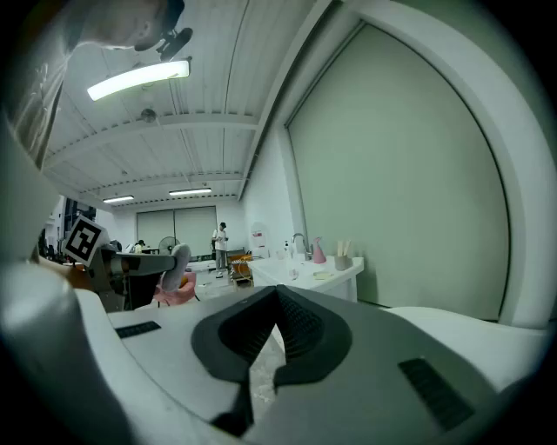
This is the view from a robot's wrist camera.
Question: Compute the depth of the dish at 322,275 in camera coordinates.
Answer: 0.70 metres

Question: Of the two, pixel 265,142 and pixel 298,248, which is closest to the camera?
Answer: Pixel 298,248

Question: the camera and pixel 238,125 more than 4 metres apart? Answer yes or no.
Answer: No

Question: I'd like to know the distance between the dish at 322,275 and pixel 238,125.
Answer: 2.27 metres

